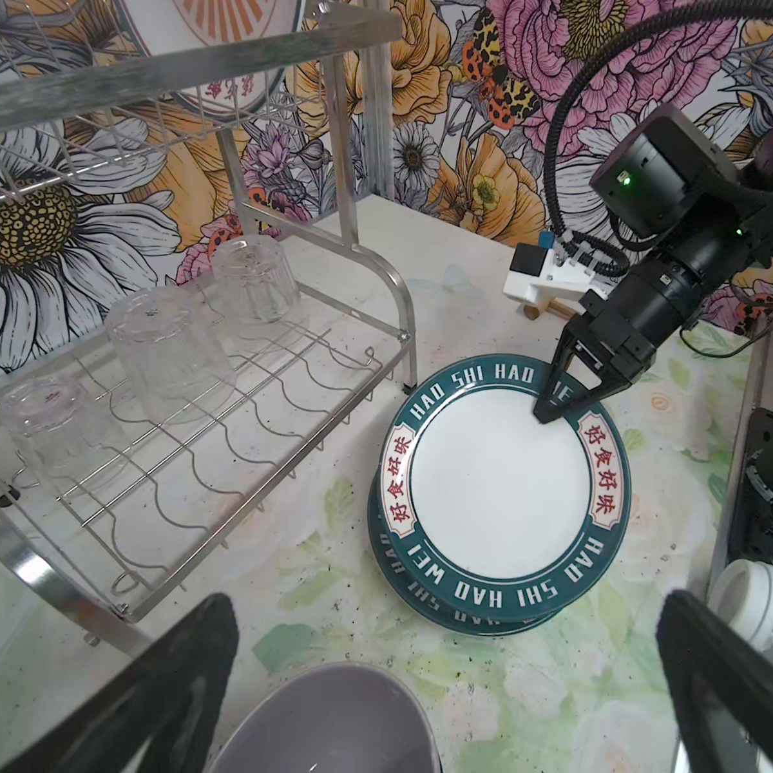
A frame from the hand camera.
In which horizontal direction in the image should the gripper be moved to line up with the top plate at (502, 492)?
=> right
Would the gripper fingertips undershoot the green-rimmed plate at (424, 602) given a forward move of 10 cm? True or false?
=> true
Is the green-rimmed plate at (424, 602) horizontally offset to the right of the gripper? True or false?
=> false
